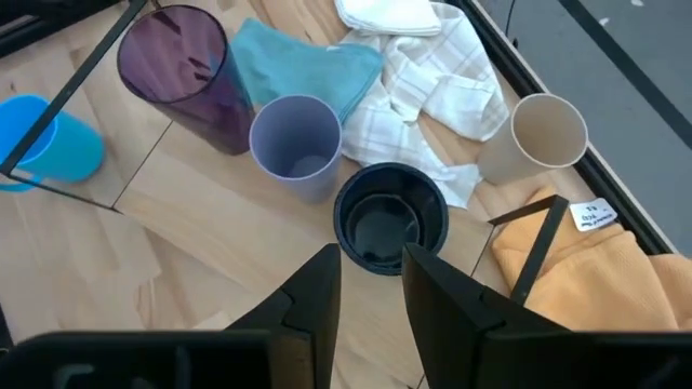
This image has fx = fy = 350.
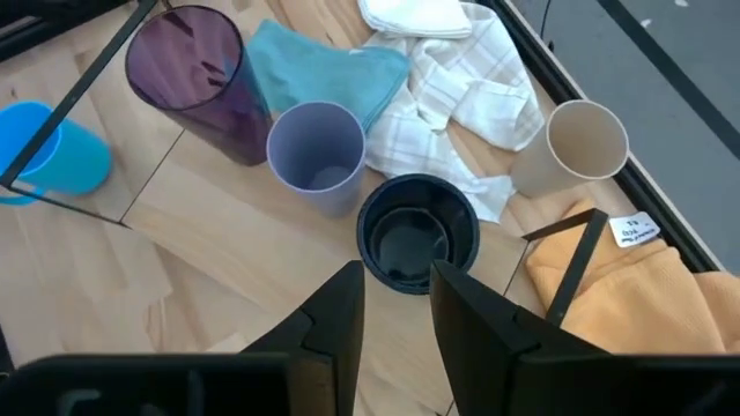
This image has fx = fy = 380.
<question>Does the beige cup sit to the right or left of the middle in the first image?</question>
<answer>right</answer>
